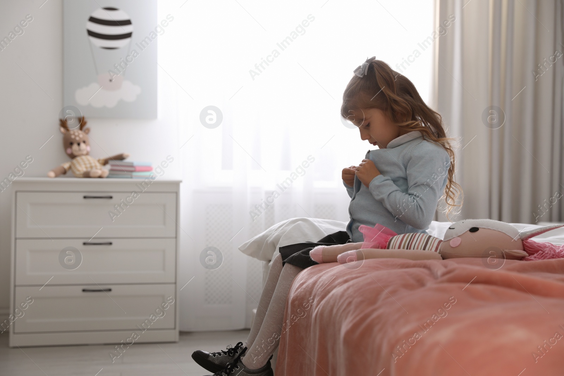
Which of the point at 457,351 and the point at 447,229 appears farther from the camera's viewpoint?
the point at 447,229

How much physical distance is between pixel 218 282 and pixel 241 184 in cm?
58

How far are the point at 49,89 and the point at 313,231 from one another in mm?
1870

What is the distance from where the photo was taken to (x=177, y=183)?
215 centimetres

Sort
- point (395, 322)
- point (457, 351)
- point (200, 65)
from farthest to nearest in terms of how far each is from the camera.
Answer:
1. point (200, 65)
2. point (395, 322)
3. point (457, 351)

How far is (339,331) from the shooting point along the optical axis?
0.69m

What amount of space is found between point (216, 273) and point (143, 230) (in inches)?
21.8

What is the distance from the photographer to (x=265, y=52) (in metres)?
2.54

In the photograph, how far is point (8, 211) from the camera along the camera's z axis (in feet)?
7.91

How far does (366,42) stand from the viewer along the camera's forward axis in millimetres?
2627

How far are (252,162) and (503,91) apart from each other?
5.28 ft

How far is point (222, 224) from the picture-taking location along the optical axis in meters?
2.51

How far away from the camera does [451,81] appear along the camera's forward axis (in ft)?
8.72

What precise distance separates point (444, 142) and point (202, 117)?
153 cm

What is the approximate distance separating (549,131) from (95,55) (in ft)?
8.96

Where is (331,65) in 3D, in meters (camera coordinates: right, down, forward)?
(0.30, -0.74, 2.60)

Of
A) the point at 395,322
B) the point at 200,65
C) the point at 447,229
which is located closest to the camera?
the point at 395,322

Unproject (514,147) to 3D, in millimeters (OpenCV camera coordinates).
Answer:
(1447, -250, 2701)

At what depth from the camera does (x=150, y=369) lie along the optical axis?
1784 millimetres

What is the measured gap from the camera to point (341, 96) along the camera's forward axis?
258cm

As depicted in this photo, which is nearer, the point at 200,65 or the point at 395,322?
the point at 395,322

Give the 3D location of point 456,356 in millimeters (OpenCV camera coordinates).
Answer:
(193, 187, 481)
